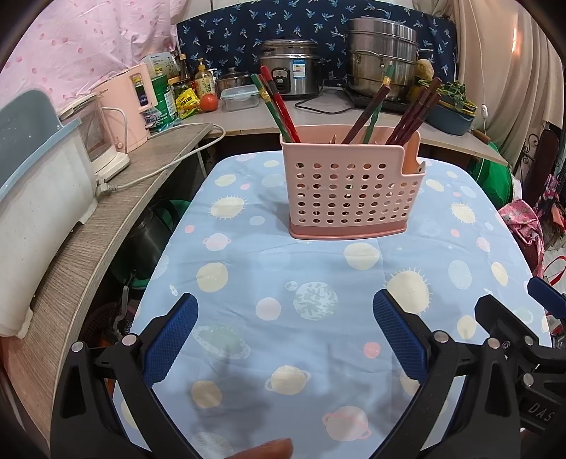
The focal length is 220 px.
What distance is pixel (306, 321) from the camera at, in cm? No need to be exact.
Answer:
About 23 cm
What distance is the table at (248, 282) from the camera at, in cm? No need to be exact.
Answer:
About 27 cm
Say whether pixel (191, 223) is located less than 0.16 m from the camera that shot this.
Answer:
No
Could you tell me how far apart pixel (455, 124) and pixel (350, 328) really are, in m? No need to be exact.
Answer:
About 0.77 m
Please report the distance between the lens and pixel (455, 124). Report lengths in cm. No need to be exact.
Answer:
About 52 cm
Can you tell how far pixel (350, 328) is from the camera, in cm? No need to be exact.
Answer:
About 22 cm
